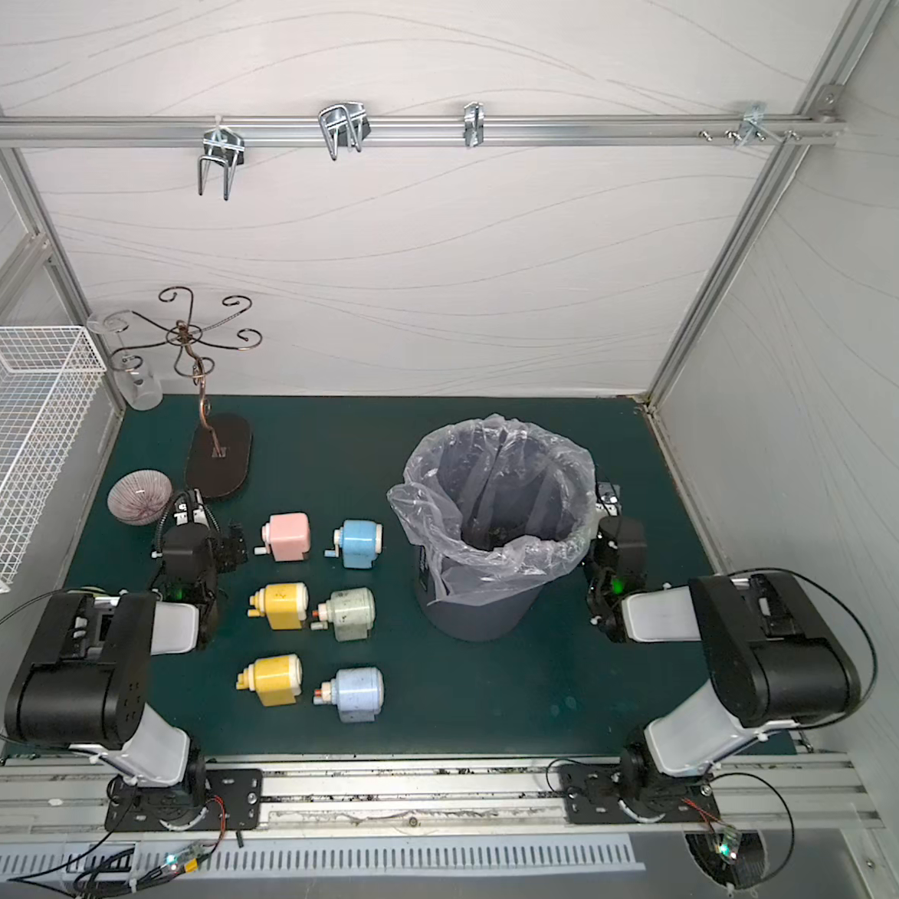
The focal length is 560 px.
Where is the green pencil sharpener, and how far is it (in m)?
(351, 613), 0.834 m
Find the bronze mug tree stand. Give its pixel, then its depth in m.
(220, 452), 1.115 m
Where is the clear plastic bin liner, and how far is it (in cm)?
(491, 502), 86.8 cm
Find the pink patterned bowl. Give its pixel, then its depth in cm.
(136, 497), 105.1 cm
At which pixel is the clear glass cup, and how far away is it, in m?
(140, 386), 1.004 m
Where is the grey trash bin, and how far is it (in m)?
(484, 618), 0.899 m
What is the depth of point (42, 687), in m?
0.458
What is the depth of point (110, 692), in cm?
45.4
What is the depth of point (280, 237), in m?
0.977
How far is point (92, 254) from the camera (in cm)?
99.7
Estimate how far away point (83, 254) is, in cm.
99.4
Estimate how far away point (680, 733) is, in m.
0.606
